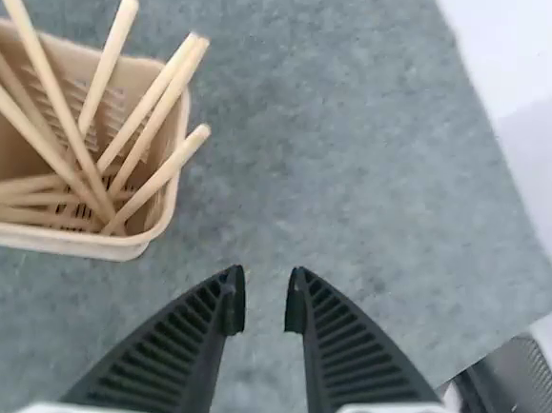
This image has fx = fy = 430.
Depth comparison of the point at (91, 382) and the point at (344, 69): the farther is the point at (344, 69).
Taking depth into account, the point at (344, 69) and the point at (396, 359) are 34.6 centimetres apart.
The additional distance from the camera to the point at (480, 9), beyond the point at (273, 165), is 6.5 centimetres.
